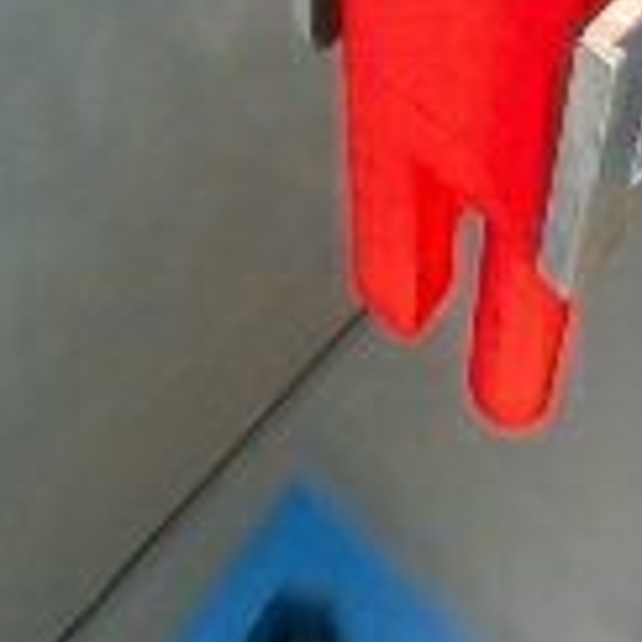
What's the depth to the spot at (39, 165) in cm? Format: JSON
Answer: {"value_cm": 38.8}
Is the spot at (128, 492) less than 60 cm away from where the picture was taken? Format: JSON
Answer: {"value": true}
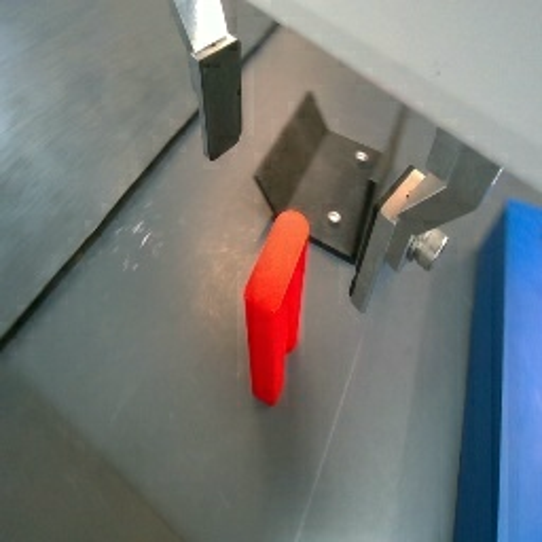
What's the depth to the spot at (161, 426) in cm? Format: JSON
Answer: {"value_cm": 23.9}
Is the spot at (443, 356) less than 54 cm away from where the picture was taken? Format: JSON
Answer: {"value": true}
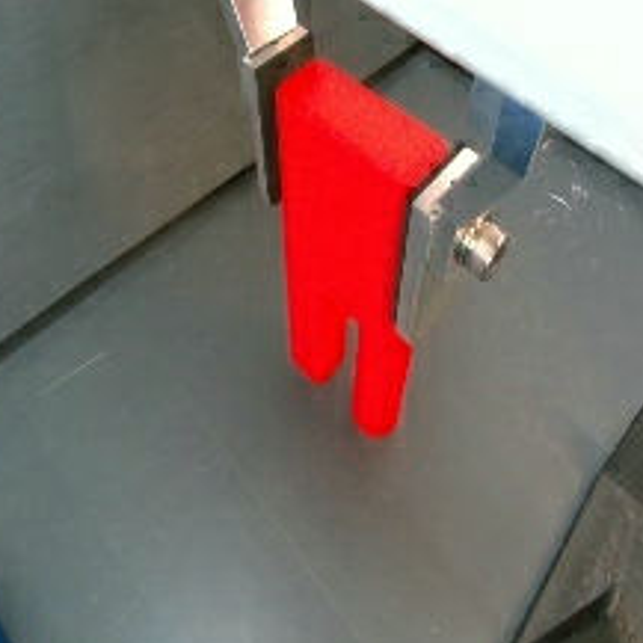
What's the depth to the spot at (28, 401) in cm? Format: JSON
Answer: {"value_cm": 20.0}
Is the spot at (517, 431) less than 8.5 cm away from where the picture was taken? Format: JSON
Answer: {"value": false}
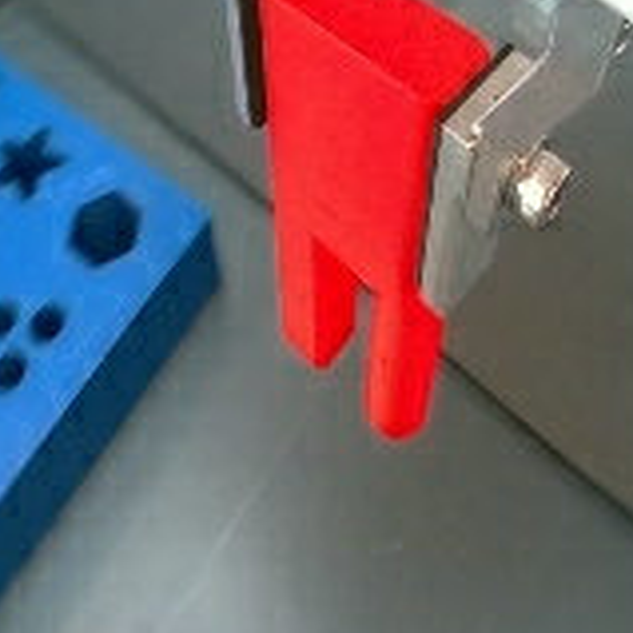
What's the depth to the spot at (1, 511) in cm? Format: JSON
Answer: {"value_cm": 30.1}
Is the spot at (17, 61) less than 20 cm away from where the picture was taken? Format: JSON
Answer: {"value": false}
